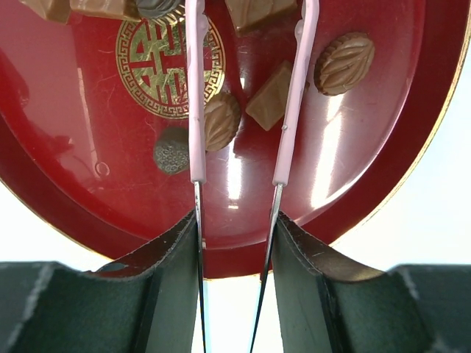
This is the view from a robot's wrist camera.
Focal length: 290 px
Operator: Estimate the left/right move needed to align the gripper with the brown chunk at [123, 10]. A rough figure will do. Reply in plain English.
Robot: I need to move sideways to line up with the brown chunk at [123, 10], and the move is 61 mm left.
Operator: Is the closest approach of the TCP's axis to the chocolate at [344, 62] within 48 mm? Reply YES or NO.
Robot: NO.
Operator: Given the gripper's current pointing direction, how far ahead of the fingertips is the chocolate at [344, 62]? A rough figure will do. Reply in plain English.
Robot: Counting only the direction the gripper points, the chocolate at [344, 62] is ahead of the jaw tips by 56 mm.
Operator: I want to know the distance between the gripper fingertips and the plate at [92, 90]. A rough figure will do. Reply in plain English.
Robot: The gap from the gripper tips to the plate at [92, 90] is around 129 mm.
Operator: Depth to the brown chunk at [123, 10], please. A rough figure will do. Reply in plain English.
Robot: Along the camera's viewing axis, the brown chunk at [123, 10] is 152 mm out.
